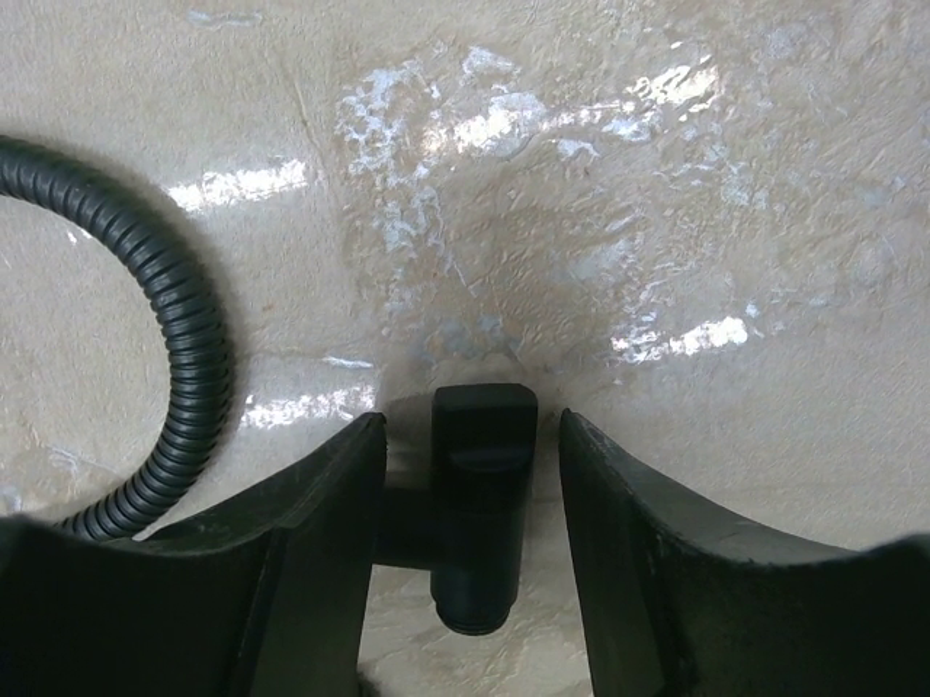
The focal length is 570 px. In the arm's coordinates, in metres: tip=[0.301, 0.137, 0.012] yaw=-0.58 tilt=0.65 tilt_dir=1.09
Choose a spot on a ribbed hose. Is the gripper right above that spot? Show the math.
Ribbed hose: at (37, 174)
Where the gripper would land: (471, 426)
Offset right in the image: about -0.102 m
Offset up in the image: about 0.063 m
Image right, in the arm's axes = (cos(yaw), sin(yaw)) = (cos(-0.58), sin(-0.58)) = (0.836, -0.548)
Image up, in the arm's axes = (-sin(yaw), cos(yaw)) = (0.548, 0.836)
Move = offset right * image right + offset up * image up = -0.102 * (0.836, -0.548) + 0.063 * (0.548, 0.836) = (-0.051, 0.109) m
Target = tip + move = (0.301, 0.137) + (-0.051, 0.109) = (0.250, 0.246) m
Distance to move = sqrt((-0.051)^2 + 0.109^2) = 0.120 m
Lined up (within 0.02 m)? 0.120 >= 0.02, so no
